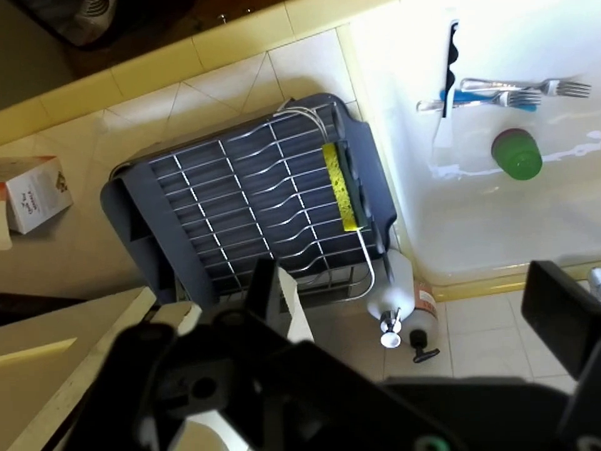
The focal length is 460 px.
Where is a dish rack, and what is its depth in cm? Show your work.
Location: (219, 202)
Edges: (137, 265), (384, 178)
Apparent span = √((384 - 137)² + (265 - 178)²) = 262 px
Physical span ≈ 41.2 cm
Distance = focal length · physical span / apparent span = 460 · 41.2 / 262 = 72.3 cm
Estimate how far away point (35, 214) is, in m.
0.787
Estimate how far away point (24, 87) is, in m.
1.371
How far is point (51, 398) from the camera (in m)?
0.369
